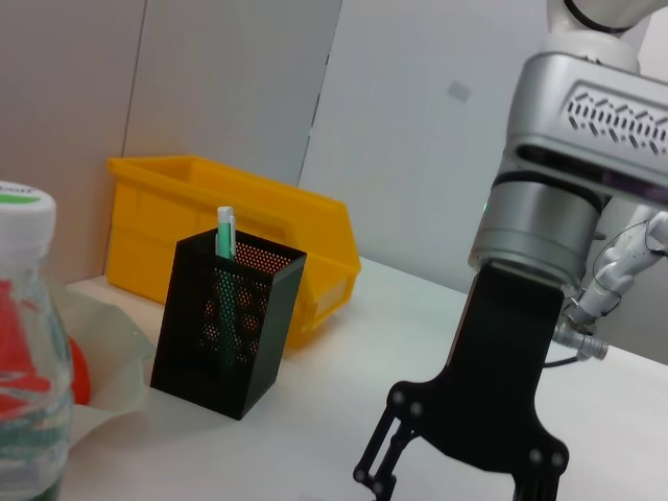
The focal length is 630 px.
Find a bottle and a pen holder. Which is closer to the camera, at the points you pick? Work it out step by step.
Bottle: pixel (36, 364), depth ≈ 20.3 cm
Pen holder: pixel (228, 308), depth ≈ 42.4 cm
Comparison: 20.3 < 42.4
Closer to the camera: bottle
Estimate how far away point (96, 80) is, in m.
0.540
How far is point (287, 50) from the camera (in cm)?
82.3
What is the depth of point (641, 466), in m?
0.529
